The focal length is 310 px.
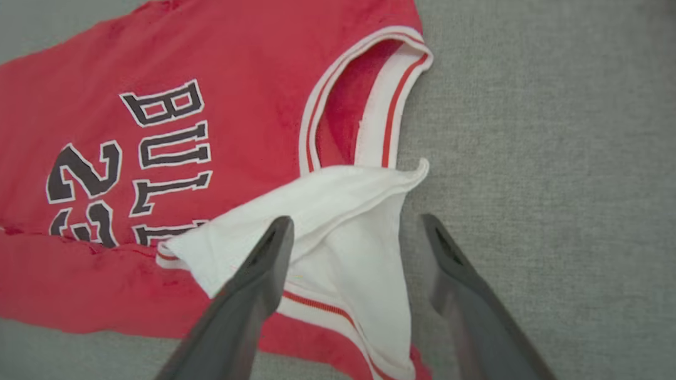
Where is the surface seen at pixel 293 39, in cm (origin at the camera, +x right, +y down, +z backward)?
(-2.7, -9.2, -18.9)

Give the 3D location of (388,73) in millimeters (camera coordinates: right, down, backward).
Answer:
(27, -64, -171)

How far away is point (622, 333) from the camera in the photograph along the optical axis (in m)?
0.126

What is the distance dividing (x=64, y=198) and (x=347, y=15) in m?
0.246

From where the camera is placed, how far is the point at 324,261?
0.483 feet

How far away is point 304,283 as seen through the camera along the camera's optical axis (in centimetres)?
15.3

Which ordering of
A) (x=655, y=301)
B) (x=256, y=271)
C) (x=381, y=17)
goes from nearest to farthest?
1. (x=256, y=271)
2. (x=655, y=301)
3. (x=381, y=17)

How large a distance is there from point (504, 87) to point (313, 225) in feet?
0.392

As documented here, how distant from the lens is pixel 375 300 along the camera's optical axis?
0.442 feet

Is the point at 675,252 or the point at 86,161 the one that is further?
the point at 86,161

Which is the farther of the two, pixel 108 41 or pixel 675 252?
pixel 108 41

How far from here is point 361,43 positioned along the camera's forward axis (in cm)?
17.2

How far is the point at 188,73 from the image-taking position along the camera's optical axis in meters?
0.213

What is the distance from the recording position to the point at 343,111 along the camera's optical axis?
17.5 cm

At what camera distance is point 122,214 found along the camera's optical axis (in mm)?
206

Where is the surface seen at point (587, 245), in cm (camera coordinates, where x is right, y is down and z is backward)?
(11.3, 2.5, -13.5)

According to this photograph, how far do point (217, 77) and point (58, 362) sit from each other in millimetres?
242

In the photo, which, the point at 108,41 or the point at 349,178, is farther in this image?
the point at 108,41

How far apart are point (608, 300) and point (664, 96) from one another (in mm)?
99

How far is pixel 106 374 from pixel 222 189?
15.8 centimetres

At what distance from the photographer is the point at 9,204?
25.3 centimetres

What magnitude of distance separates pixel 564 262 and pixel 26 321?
366mm

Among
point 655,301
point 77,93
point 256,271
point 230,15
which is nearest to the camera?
point 256,271
